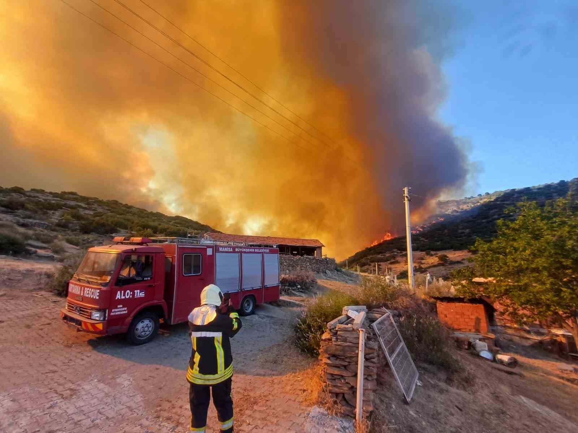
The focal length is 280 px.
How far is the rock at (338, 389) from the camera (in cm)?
434.0
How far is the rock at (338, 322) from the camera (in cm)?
494.5
